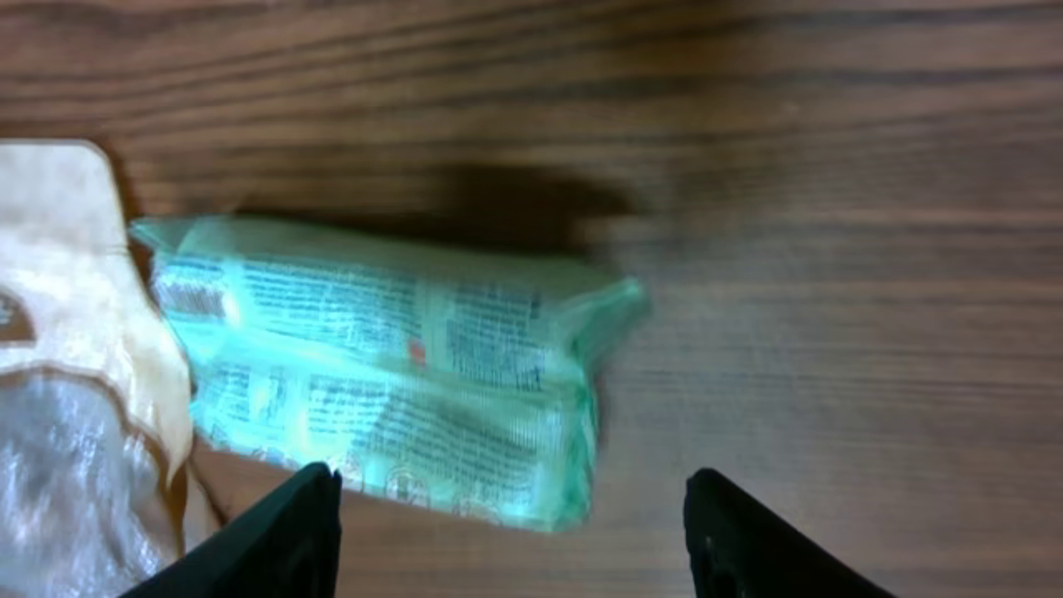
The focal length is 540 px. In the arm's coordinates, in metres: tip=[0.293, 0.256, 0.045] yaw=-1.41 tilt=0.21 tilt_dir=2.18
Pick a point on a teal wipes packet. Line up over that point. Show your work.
Teal wipes packet: at (392, 356)
Where the gripper would land: (545, 412)
Error right in the image ≈ -0.036 m
Error up in the image ≈ 0.006 m
Image right, in the arm's axes = (cos(yaw), sin(yaw)) = (cos(-1.41), sin(-1.41)) = (0.160, -0.987)
Image up, in the arm's axes = (-sin(yaw), cos(yaw)) = (0.987, 0.160)
Move = error right · image right + error up · image up = -0.036 · (0.160, -0.987) + 0.006 · (0.987, 0.160) = (0.000, 0.036) m
New position = tip + move = (0.293, 0.256) + (0.000, 0.036) = (0.293, 0.292) m
Length of the move = √(0.000² + 0.036²) = 0.036 m
Lined up to begin with (within 0.02 m)? 0.036 ≥ 0.02, so no
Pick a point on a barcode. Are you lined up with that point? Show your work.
Barcode: at (183, 298)
Where the gripper would land: (545, 412)
Error right in the image ≈ -0.088 m
Error up in the image ≈ 0.014 m
Image right, in the arm's axes = (cos(yaw), sin(yaw)) = (cos(-1.41), sin(-1.41)) = (0.160, -0.987)
Image up, in the arm's axes = (-sin(yaw), cos(yaw)) = (0.987, 0.160)
Move = error right · image right + error up · image up = -0.088 · (0.160, -0.987) + 0.014 · (0.987, 0.160) = (0.000, 0.089) m
New position = tip + move = (0.293, 0.256) + (0.000, 0.089) = (0.293, 0.345) m
Length of the move = √(0.000² + 0.089²) = 0.089 m
Lined up (within 0.02 m)? 0.089 ≥ 0.02, so no
